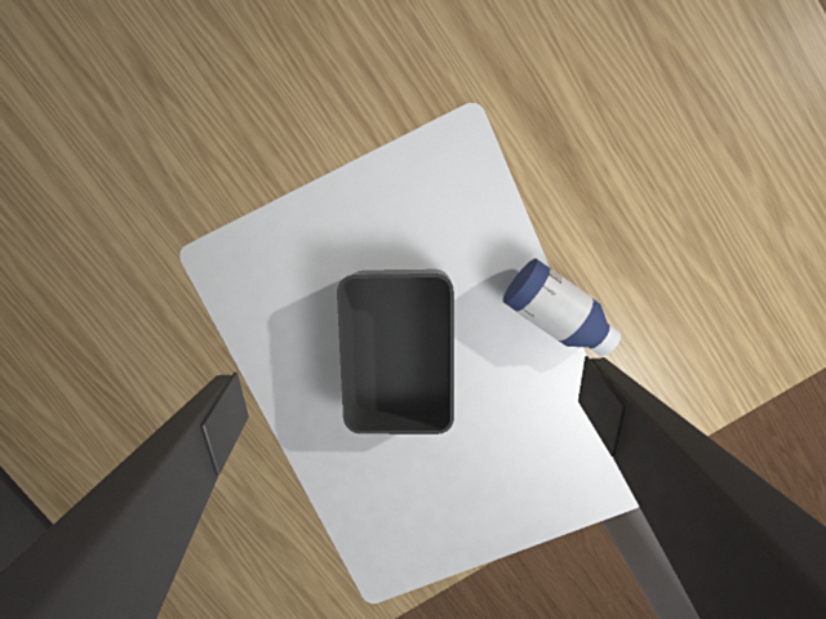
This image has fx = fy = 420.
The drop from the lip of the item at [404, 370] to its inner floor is 5.0 cm.
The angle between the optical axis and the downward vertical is 10 degrees.
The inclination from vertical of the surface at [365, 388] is 90 degrees.
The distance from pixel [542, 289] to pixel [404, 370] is 16.7 cm.
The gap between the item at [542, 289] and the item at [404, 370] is 4.9 cm.
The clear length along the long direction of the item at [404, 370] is 14.9 cm.
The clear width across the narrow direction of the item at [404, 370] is 10.1 cm.
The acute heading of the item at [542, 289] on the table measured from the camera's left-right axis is 35 degrees.
